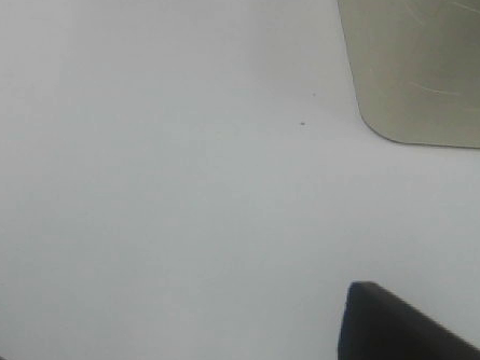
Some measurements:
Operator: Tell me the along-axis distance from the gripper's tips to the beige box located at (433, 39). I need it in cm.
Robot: 23.9 cm
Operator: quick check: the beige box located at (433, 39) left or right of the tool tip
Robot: right
